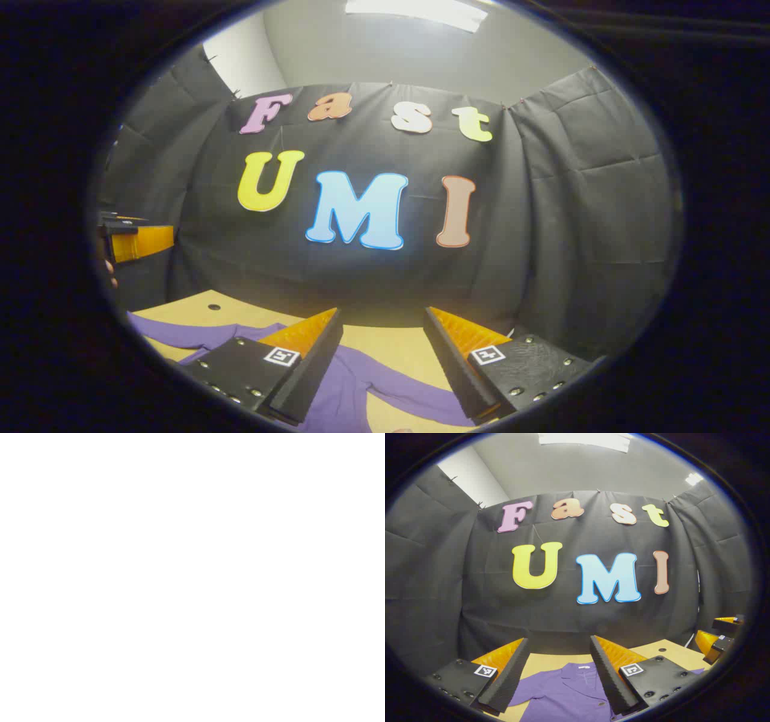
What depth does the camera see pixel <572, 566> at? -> From the lens, pixel <572, 566> is about 80.5 cm away.
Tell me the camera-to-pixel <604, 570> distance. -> The camera sees pixel <604, 570> at a depth of 77.1 cm.
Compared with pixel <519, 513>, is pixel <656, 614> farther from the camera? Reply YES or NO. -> NO
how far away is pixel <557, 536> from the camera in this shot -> The distance between the lens and pixel <557, 536> is 88.4 cm.
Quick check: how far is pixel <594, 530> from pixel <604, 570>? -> Pixel <604, 570> lies at a distance from pixel <594, 530> of about 35.0 cm.
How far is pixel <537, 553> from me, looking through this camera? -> Along the camera's viewing axis, pixel <537, 553> is 85.4 cm out.
